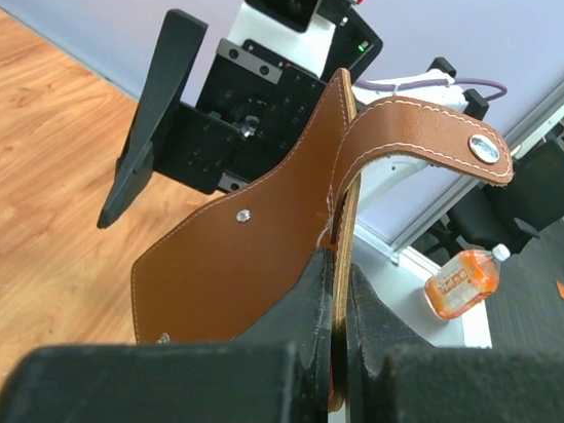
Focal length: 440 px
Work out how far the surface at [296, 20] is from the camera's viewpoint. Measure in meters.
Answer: 0.26m
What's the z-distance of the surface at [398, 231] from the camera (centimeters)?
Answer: 99cm
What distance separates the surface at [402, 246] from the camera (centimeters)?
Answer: 100cm
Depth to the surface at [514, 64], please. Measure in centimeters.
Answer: 74cm
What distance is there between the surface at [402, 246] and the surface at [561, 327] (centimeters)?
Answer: 290cm
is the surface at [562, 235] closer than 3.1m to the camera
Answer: no
